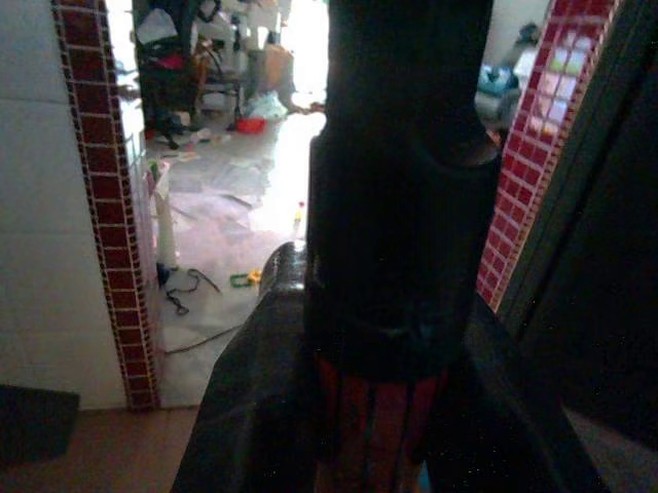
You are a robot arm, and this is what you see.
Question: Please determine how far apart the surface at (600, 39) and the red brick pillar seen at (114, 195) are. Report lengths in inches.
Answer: 37.2 in

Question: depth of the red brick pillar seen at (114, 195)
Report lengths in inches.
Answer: 27.8 in

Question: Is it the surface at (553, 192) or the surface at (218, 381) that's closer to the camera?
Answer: the surface at (218, 381)

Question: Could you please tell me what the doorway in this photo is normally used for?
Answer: Passing between rooms

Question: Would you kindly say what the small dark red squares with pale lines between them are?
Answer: They are tiles along the edges of the doorway.

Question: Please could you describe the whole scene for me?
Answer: A large black device fills the middle of the view, in front of an opening edged with red tiles. Beyond it is a bright, cluttered room with a pale floor and various items scattered about. Strong light comes in from the far end.

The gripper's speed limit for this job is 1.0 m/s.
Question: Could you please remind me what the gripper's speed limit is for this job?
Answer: 1.0 m/s

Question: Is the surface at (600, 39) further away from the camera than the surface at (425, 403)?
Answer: yes

